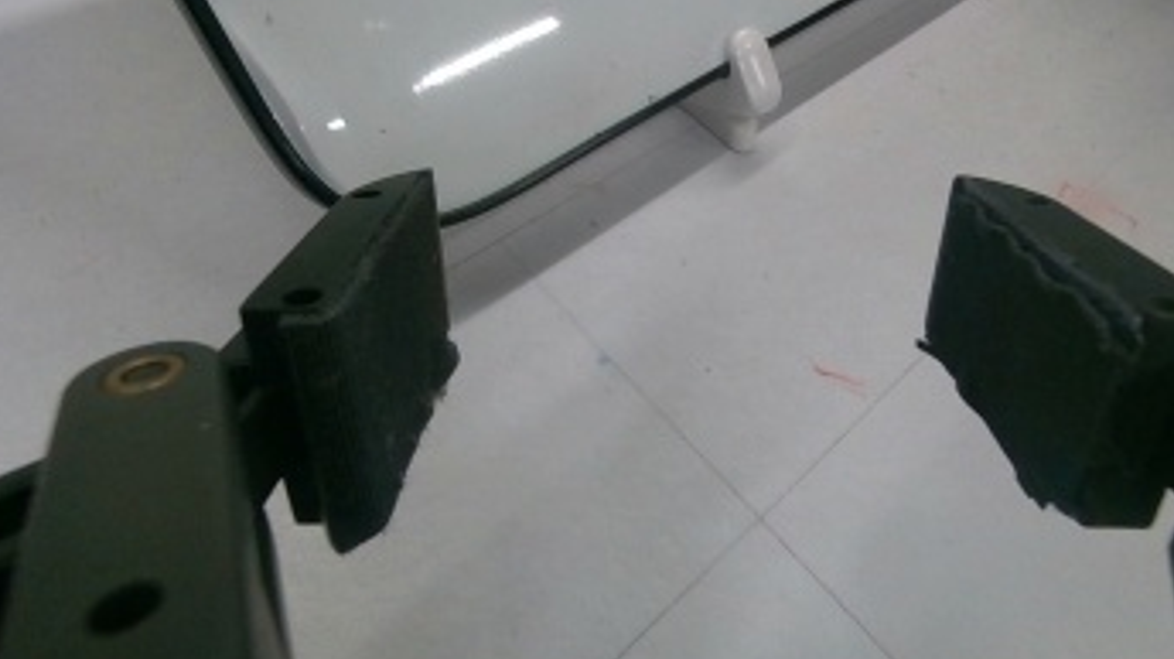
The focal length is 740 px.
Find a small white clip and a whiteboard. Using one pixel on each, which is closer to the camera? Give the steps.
Small white clip: pixel (738, 97), depth ~ 20.2 cm
Whiteboard: pixel (462, 22), depth ~ 15.2 cm
Depths: 15.2 < 20.2
Closer: whiteboard
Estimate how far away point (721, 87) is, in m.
0.205
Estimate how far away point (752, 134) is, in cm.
21.6
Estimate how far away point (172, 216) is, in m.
0.181
